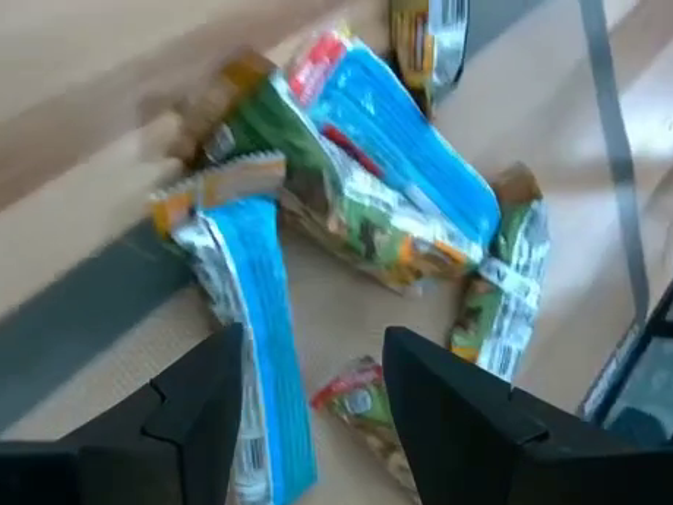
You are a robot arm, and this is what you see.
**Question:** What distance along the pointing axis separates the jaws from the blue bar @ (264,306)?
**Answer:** Roughly 2.6 cm ahead of the tips.

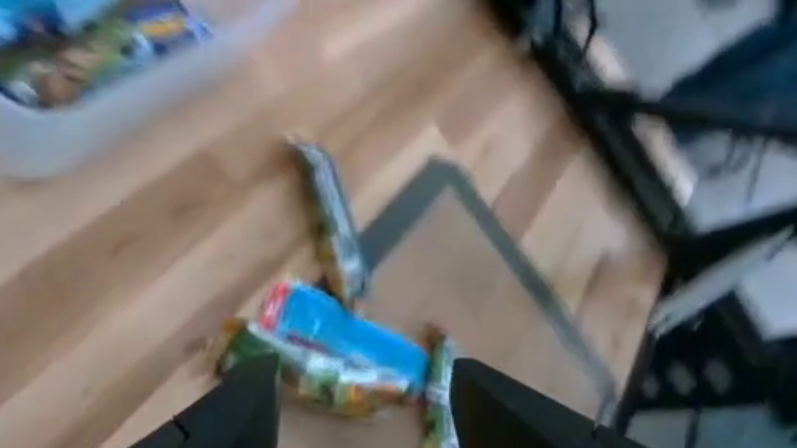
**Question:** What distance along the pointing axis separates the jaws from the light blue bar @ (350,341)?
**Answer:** Roughly 19.2 cm ahead of the tips.

